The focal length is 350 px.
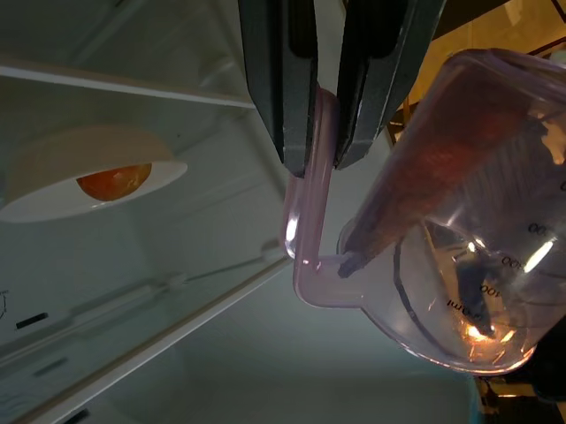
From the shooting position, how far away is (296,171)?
0.094 metres

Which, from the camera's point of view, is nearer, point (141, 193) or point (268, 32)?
point (268, 32)

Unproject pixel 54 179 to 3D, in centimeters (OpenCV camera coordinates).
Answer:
(-15.9, -2.7, 24.2)

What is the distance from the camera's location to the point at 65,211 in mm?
360

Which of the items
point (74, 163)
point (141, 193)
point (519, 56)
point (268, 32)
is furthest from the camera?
point (141, 193)

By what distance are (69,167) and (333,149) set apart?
0.226 metres

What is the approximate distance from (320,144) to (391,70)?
0.085ft

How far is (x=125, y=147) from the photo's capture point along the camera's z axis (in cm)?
27.5

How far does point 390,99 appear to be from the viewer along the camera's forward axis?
76 millimetres

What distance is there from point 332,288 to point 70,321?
0.428 meters

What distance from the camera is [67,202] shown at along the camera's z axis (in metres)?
0.355

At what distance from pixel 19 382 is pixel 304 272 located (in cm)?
42.1

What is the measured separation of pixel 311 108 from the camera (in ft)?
0.251

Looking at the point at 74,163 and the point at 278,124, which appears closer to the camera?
the point at 278,124

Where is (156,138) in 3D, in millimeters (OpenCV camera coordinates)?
(-114, -72, 314)

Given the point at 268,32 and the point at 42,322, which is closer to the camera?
the point at 268,32

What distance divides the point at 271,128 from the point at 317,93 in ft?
0.047

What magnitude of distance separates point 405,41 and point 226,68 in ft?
1.146

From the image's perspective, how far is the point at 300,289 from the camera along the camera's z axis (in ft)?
0.397

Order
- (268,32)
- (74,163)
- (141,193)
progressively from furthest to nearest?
1. (141,193)
2. (74,163)
3. (268,32)

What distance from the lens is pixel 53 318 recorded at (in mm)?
417

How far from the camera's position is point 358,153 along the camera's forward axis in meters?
0.091

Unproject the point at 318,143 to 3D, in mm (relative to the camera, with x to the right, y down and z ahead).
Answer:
(9, -19, 90)
